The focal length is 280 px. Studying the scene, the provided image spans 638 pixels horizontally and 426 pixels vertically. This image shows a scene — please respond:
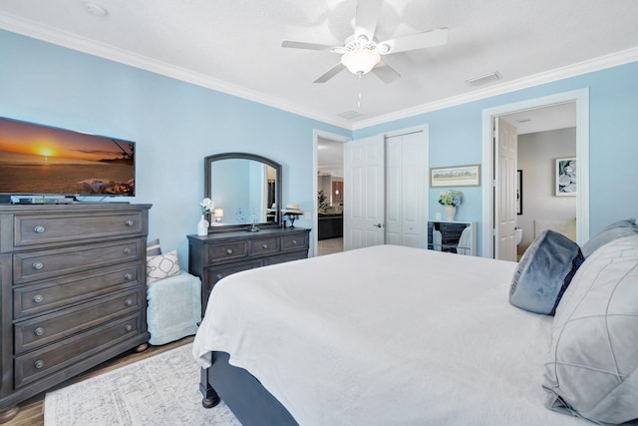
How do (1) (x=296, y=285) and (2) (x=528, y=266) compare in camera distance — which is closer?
(2) (x=528, y=266)

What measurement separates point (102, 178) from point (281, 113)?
230 cm

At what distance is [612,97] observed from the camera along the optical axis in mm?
2658

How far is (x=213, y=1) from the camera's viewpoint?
1.88 meters

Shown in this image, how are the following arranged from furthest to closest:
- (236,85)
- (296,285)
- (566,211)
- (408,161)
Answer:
1. (566,211)
2. (408,161)
3. (236,85)
4. (296,285)

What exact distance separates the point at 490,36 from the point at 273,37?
1.78m

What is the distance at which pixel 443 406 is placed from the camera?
683 mm

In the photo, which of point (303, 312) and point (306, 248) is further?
point (306, 248)

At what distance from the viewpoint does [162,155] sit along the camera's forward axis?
2803 mm

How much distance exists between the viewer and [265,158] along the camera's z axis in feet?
12.0

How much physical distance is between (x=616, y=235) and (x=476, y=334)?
3.00 ft

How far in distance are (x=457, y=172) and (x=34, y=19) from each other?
4349mm

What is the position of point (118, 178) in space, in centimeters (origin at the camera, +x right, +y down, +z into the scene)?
(-169, -29, 234)

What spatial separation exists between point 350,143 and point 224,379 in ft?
12.9

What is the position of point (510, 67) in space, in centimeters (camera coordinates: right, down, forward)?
(195, -148, 283)

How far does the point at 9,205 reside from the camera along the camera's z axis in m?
1.64

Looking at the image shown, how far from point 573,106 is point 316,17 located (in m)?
3.75

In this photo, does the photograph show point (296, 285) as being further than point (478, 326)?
Yes

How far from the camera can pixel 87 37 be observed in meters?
2.29

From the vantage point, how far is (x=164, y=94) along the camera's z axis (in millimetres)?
2812

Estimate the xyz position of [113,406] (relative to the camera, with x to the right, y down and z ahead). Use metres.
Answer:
(-1.24, 1.17, 1.68)

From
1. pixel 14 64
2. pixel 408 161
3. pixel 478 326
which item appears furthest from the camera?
pixel 408 161

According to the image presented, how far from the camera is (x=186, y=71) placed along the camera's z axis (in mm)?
2896
